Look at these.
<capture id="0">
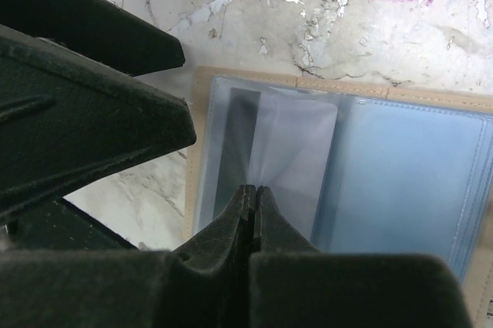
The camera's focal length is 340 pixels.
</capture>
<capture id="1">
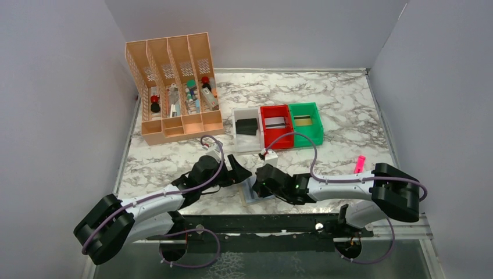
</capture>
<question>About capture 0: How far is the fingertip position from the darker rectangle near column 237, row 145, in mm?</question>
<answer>27 millimetres</answer>
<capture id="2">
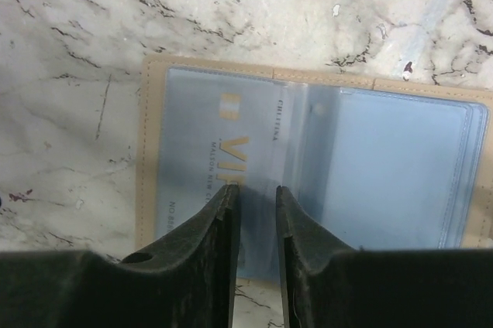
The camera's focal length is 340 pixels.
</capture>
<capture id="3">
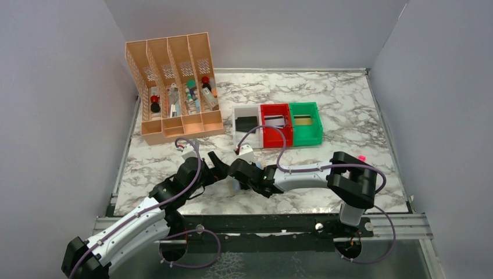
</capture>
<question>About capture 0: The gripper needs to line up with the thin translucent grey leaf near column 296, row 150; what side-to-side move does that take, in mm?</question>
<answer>right 18 millimetres</answer>
